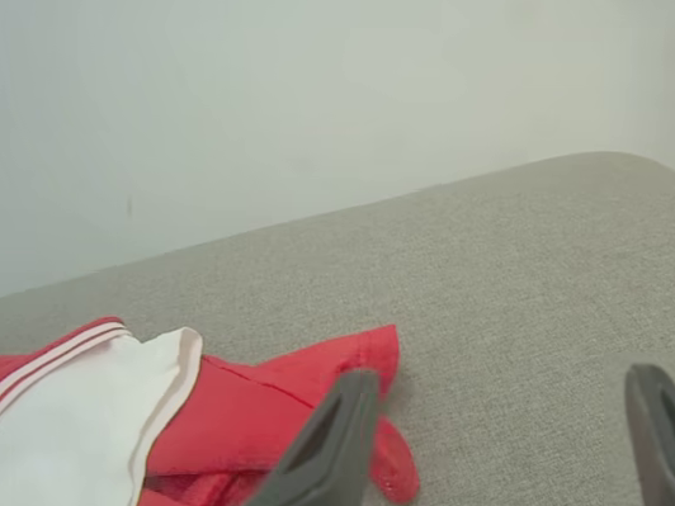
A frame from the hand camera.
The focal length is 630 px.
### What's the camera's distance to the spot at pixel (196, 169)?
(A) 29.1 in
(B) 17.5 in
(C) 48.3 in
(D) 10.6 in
A

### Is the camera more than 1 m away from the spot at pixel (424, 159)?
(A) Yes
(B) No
B

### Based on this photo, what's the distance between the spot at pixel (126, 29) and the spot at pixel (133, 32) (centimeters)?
0.6 cm.

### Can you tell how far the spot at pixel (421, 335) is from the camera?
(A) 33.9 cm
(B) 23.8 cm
A

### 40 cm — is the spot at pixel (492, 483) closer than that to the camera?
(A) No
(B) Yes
B

